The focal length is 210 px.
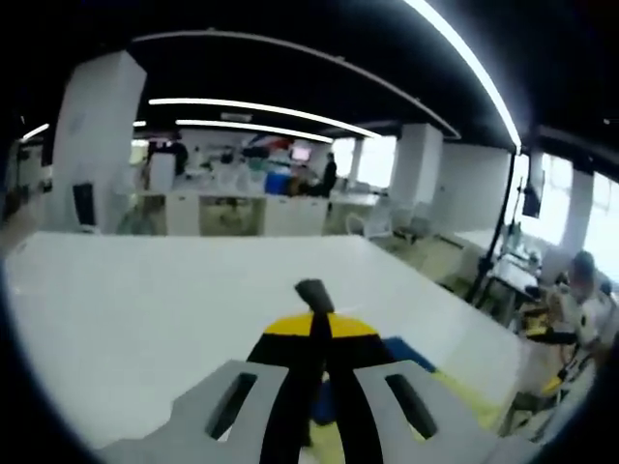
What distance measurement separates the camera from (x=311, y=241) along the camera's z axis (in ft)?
3.620

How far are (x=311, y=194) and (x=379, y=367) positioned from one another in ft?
8.692

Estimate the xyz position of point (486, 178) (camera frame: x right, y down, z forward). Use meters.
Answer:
(3.695, -1.057, 3.282)

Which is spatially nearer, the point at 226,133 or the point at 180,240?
the point at 180,240

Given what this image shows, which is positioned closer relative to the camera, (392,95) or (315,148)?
(392,95)

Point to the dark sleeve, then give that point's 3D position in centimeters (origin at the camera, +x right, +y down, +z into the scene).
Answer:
(313,289), at (-0.3, 4.1, 13.1)

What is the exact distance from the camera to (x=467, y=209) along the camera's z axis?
375.4 centimetres

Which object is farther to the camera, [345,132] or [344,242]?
[345,132]

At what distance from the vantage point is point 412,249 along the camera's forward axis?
3523mm

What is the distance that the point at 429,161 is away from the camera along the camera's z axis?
3.791m

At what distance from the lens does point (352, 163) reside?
5.980 meters

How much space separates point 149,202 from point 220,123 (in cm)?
374.7

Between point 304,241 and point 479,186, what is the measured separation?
445.2cm

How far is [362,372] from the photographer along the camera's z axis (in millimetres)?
54

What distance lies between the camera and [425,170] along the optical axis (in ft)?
12.403

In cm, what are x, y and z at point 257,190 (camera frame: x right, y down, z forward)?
(-72.0, -42.6, 235.6)

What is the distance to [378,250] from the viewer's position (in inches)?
43.68

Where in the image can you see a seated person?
(579, 289)

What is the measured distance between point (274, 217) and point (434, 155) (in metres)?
3.710
